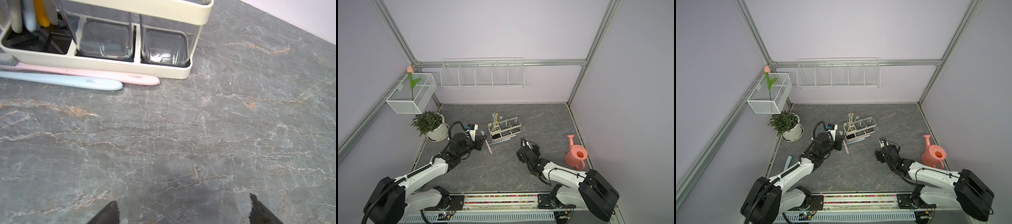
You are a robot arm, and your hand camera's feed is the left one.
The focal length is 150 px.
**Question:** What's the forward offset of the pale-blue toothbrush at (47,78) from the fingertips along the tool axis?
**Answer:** ~4.7 inches

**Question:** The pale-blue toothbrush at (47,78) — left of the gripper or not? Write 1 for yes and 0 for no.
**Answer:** 1

